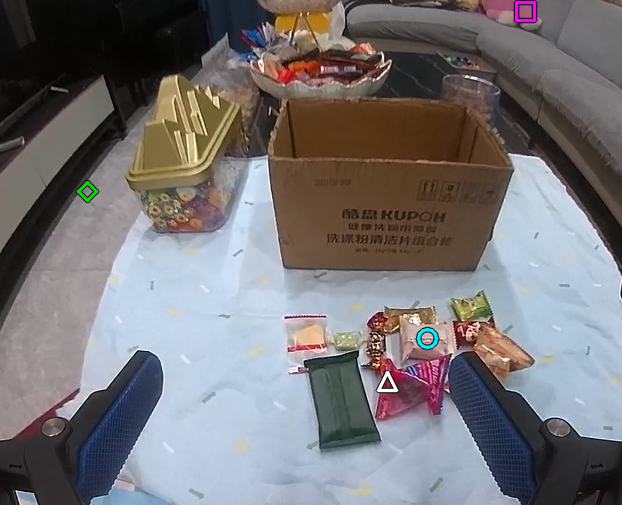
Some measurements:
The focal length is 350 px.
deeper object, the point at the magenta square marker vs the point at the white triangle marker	the point at the magenta square marker
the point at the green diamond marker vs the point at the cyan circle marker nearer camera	the point at the cyan circle marker
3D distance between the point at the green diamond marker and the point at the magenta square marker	2786 mm
